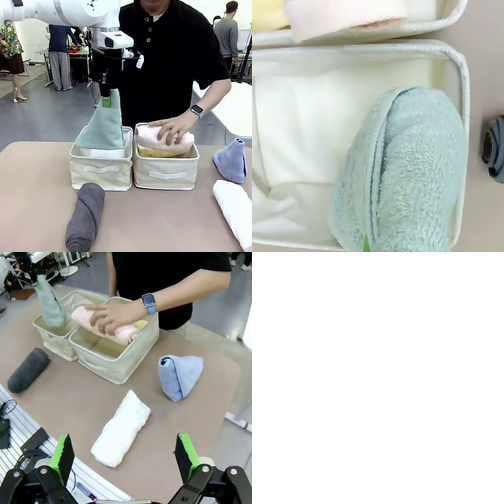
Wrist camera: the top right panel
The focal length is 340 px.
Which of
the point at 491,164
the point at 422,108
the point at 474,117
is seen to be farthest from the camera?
the point at 474,117

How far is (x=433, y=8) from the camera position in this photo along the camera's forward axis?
40.2 cm

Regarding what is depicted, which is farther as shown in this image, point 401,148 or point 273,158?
point 273,158

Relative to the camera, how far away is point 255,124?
17.78 inches

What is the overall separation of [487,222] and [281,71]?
1.196 ft

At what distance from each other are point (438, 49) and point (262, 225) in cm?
29.5

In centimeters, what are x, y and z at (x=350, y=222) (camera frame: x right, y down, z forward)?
(-1.4, 4.9, 16.7)

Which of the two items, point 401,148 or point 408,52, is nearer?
point 401,148

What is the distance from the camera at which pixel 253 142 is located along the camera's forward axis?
0.453 metres

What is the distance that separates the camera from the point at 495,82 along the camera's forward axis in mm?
425

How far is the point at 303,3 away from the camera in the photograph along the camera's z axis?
8.85 inches

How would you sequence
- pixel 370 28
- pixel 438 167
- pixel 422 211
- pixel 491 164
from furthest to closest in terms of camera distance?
pixel 491 164
pixel 370 28
pixel 438 167
pixel 422 211

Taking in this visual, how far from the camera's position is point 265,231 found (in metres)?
0.388

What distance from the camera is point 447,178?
0.149 meters

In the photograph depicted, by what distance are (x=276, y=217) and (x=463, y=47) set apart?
32.3cm

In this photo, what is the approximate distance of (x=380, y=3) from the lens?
8.79 inches

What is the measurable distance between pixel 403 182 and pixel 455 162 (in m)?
0.036

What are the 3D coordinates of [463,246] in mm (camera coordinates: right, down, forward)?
(135, 187, 498)

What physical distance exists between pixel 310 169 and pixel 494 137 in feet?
0.830

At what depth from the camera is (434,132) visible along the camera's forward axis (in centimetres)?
16.6

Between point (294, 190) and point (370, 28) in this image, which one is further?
point (294, 190)

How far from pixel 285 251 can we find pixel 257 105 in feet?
0.819

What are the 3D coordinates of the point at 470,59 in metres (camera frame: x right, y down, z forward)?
(0.118, -0.087, 0.420)
